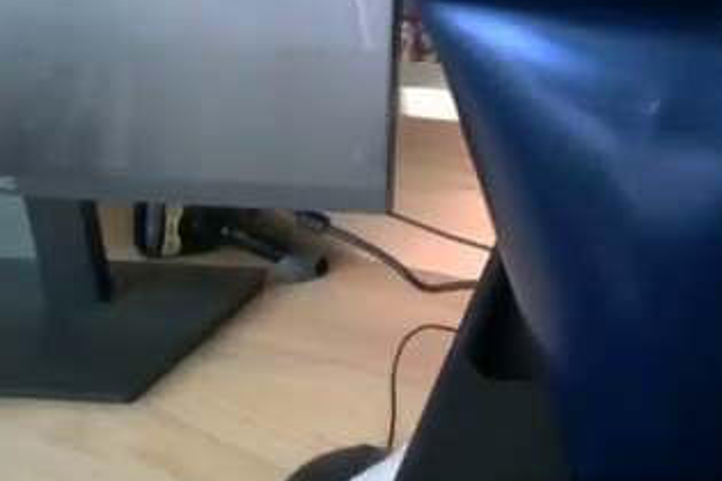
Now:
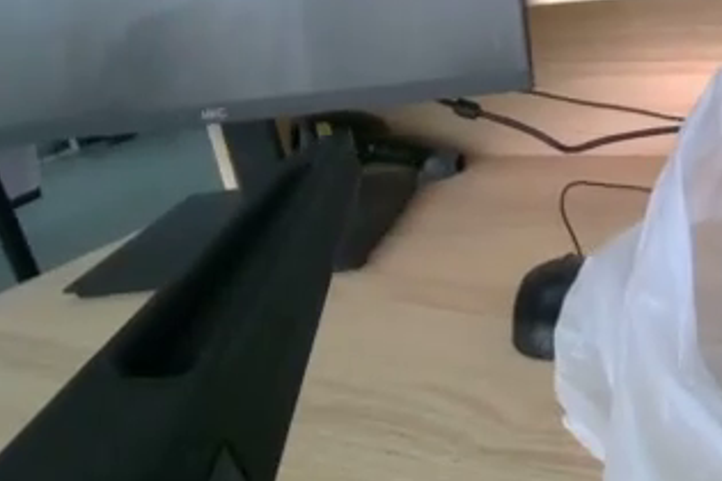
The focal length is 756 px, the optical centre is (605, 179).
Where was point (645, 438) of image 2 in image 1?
out of view
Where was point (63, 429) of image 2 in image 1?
on the gripper
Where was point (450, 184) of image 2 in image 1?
[302, 290]
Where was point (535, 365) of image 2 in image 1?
out of view
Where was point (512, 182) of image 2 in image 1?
[368, 302]
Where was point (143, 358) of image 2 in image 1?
on the gripper
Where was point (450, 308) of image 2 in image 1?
out of view
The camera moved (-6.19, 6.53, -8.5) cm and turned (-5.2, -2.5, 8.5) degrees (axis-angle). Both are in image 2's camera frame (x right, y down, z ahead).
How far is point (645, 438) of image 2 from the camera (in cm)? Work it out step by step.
Same point in image 1: out of view, so can't triangulate
Depth by eye ≈ 26.4 cm
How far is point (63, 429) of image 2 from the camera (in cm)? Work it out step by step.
Same point in image 1: it moves with the camera, so can't triangulate
Depth by eye ≈ 6.7 cm
